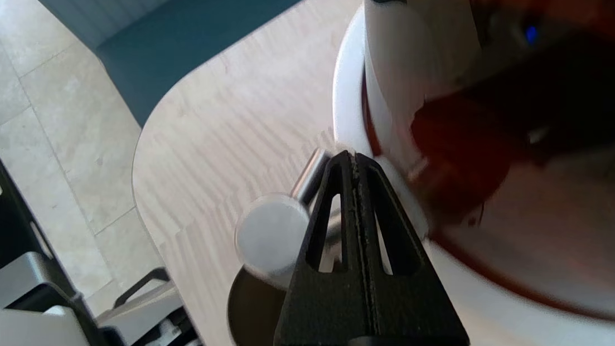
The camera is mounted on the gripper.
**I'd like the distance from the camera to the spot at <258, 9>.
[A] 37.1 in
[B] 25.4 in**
[A]

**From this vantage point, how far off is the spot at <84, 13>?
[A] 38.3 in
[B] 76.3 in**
[A]

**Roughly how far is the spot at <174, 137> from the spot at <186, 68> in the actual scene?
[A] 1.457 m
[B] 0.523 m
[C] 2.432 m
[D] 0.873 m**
[B]

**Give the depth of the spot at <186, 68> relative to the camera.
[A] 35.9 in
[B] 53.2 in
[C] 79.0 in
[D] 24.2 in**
[A]

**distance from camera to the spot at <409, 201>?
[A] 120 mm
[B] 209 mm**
[A]

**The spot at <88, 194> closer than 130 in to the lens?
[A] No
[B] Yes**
[B]

